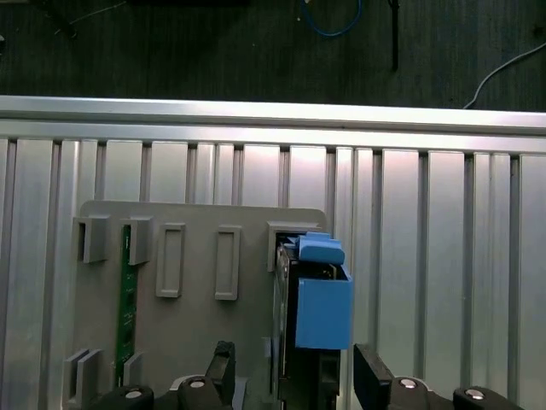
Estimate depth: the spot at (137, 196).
289 mm
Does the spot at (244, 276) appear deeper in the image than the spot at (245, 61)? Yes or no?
no
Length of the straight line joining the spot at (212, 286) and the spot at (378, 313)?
141 mm
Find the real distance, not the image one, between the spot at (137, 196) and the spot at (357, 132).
198 mm
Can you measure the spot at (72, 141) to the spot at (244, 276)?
190 mm
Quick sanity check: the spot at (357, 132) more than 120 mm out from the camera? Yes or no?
yes
